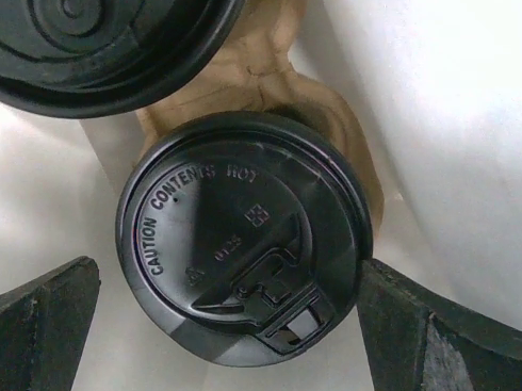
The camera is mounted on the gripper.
Prompt: check: width of the black lid near (245, 234) < 0.04 m? Write 1 for yes and 0 for no.
Response: 0

